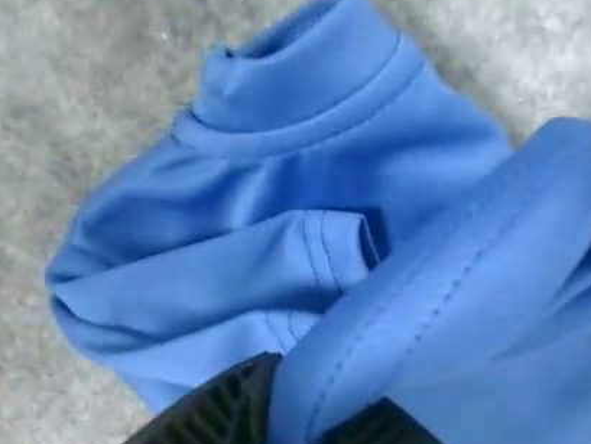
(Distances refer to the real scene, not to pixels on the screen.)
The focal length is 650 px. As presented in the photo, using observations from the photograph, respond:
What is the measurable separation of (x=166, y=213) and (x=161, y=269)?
0.015 m

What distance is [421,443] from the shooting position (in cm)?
10.1

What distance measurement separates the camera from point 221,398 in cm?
11.5

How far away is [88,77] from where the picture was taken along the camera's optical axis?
18.8 centimetres

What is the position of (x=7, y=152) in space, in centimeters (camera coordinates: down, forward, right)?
(-1.9, 19.4, -8.2)

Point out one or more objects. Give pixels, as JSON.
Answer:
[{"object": "blue shirt", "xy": [281, 224]}]

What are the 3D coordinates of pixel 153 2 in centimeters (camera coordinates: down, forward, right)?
(-5.9, 18.3, -3.8)

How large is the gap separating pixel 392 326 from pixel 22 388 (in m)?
0.148

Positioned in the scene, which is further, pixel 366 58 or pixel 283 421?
pixel 366 58

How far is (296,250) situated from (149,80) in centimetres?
6.5

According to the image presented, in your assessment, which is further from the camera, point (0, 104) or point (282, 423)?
point (0, 104)

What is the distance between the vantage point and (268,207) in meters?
0.174

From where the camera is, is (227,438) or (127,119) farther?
(127,119)

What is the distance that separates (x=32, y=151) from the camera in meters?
0.193

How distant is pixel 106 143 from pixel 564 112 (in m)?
0.132

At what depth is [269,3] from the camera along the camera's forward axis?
182 millimetres

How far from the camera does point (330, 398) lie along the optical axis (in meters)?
0.110

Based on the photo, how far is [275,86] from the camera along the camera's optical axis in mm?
169
